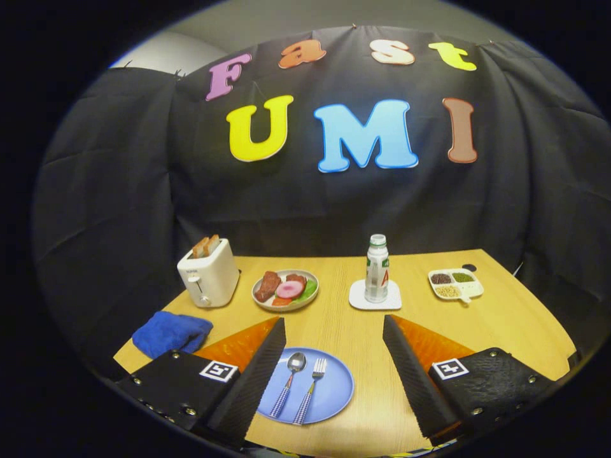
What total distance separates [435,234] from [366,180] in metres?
0.358

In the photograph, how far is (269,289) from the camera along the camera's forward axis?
0.586 meters

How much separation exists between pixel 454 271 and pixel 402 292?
207 mm

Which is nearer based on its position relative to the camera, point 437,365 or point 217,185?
point 437,365

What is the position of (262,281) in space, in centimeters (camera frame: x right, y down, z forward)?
(-14.0, 18.8, 63.5)

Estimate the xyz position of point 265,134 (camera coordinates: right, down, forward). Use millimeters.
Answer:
(-166, -417, 724)

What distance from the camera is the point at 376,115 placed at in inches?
23.71

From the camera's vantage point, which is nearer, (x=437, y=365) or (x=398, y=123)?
(x=437, y=365)

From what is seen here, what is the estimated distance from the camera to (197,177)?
86.3cm

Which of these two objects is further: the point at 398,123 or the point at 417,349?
the point at 398,123

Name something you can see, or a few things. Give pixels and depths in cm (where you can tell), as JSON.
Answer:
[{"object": "blue plate", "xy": [331, 394], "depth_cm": 23.5}, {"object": "spoon", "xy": [289, 381], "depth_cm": 27.1}, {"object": "white toaster", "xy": [209, 275], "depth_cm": 51.6}, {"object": "blue cloth", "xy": [171, 334]}, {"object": "bottle", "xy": [377, 268], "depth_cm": 46.8}]

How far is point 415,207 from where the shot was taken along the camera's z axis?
681 mm

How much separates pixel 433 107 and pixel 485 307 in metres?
0.780

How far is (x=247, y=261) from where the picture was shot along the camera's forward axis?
0.897 meters

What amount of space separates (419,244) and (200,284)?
77.7 cm

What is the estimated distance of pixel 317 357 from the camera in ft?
1.054

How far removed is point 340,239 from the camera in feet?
2.602

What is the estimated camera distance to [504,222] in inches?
22.77
